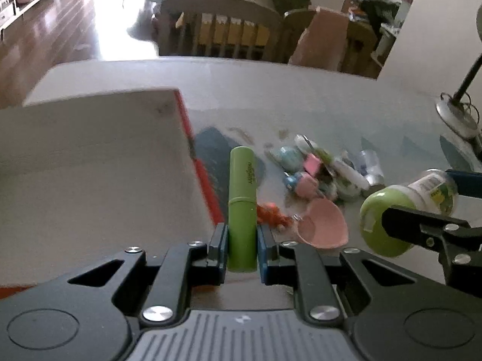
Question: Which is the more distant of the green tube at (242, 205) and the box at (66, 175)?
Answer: the box

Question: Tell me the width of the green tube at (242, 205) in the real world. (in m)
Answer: I'd put it at 0.016 m.

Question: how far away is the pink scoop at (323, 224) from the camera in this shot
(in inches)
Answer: Roughly 13.9 in.

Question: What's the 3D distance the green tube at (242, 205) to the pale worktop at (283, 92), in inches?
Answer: They're about 17.5 in apart.

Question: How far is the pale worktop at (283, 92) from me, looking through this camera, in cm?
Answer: 56.3 cm.

